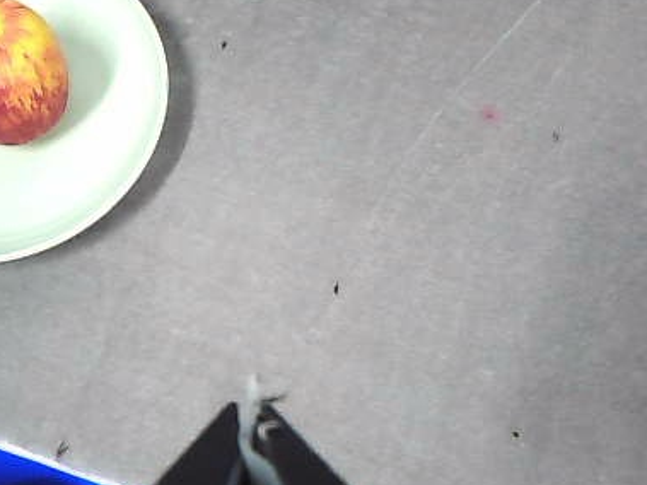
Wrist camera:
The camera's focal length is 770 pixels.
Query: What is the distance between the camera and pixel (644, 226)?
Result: 0.421m
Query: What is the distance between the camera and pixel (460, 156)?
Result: 0.434m
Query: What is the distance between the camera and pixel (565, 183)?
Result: 0.429m
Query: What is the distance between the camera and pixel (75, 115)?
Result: 0.436m
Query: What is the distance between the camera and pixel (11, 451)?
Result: 0.373m
